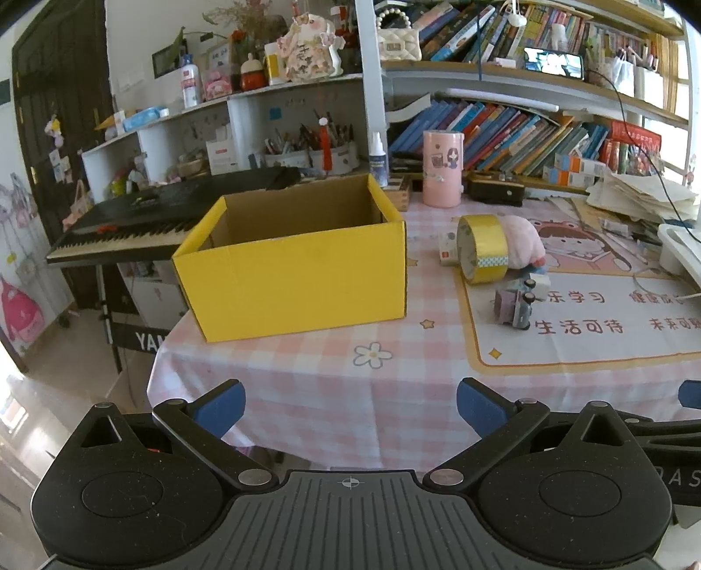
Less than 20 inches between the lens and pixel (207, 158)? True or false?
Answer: False
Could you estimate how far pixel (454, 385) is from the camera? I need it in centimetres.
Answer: ~29 centimetres
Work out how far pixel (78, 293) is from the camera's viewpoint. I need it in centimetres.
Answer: ~178 centimetres
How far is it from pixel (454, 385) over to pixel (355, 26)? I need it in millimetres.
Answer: ~804 millimetres
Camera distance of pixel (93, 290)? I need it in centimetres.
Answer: ~171 centimetres
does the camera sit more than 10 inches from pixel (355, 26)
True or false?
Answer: True
